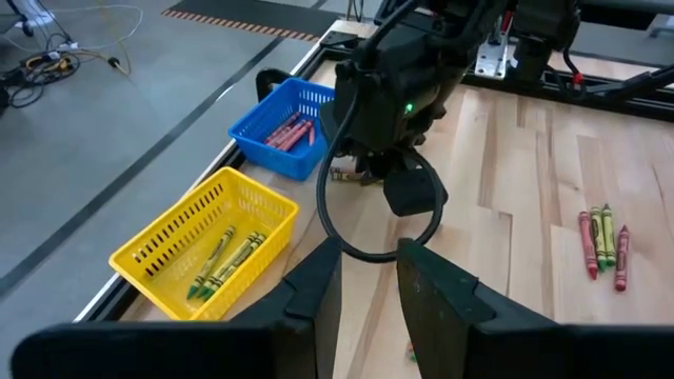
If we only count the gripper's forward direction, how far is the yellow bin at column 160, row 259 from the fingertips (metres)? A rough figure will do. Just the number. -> 0.21
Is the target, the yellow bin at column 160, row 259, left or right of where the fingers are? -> left
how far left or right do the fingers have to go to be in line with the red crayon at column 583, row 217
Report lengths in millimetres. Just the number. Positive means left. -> -285
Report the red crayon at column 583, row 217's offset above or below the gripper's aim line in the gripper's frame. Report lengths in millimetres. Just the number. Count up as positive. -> -113
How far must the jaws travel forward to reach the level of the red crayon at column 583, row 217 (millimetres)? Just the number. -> 280
